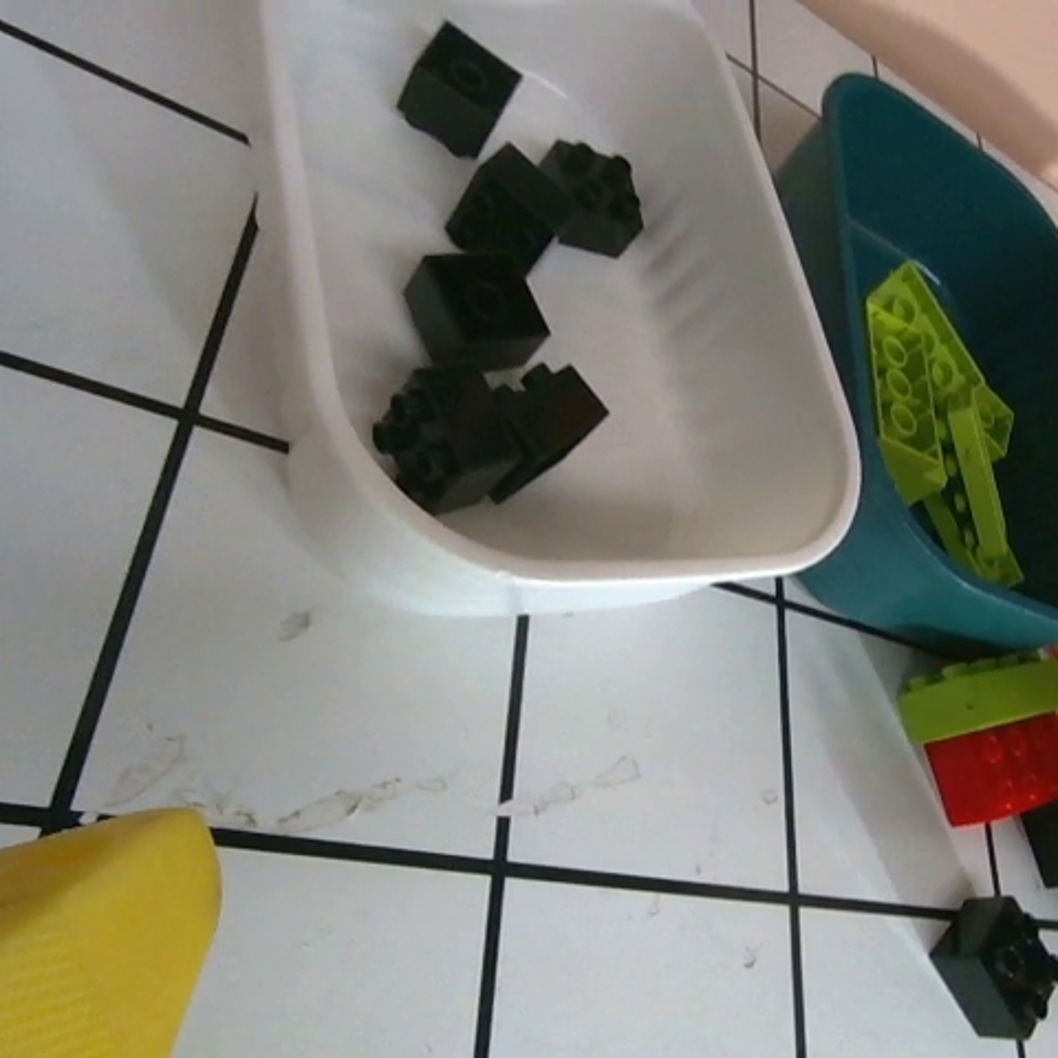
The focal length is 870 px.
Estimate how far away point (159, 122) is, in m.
0.251
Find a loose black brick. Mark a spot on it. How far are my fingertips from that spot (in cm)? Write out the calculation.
Where the fingertips would meet: at (646, 851), depth ≈ 9.4 cm
Loose black brick: at (997, 964), depth ≈ 27.8 cm
Forward = object depth − fingertip depth = 27.8 − 9.4 = 18.4 cm
Right of the fingertips ≈ 11.6 cm
Down from the fingertips ≈ 10.4 cm
Straight-line distance = √(forward² + right² + down²) = √(18.4² + 11.6² + 10.4²) = 24.1 cm
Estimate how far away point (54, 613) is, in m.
0.190
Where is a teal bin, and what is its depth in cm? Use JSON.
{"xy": [1056, 353], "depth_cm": 40.7}
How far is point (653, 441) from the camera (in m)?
0.306
